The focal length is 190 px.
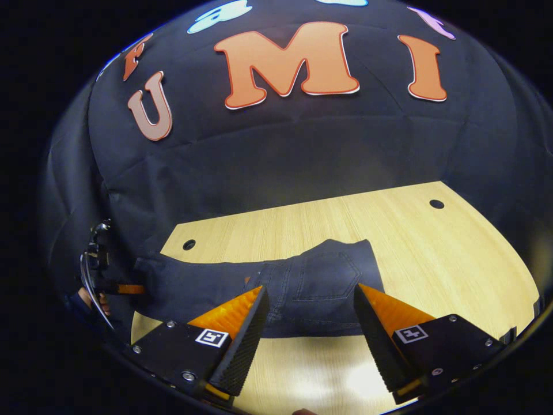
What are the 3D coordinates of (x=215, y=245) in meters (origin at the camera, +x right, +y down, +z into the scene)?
(-0.197, 0.133, 0.557)

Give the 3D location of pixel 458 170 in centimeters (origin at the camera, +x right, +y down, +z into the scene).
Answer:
(72.7, -18.3, 46.1)

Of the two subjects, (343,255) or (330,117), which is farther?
(330,117)

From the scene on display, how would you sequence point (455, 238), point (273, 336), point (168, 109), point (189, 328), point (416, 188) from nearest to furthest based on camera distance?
point (189, 328)
point (273, 336)
point (455, 238)
point (168, 109)
point (416, 188)

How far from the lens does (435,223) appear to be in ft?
1.224

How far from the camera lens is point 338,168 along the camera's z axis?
1.748 ft

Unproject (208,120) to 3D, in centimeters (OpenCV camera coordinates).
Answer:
(-21.3, -29.0, 46.7)

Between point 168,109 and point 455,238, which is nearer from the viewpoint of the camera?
point 455,238

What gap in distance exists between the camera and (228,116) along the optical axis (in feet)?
1.495

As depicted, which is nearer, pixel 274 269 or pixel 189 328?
pixel 189 328

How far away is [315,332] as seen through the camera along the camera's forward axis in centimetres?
24.8

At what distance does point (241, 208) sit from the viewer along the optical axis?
69.2 centimetres

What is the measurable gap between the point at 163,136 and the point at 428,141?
90.0 cm

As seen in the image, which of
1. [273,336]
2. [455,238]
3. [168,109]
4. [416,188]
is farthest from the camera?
[416,188]

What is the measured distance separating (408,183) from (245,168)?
1.899ft

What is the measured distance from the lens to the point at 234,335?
76 mm

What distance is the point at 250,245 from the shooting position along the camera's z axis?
51.7 centimetres

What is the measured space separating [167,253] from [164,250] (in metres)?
0.034

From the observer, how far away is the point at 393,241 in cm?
37.9

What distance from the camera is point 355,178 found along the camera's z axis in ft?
1.818

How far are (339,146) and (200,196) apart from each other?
528mm

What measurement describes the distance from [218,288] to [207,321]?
0.346 metres

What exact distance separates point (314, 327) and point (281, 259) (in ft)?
0.664
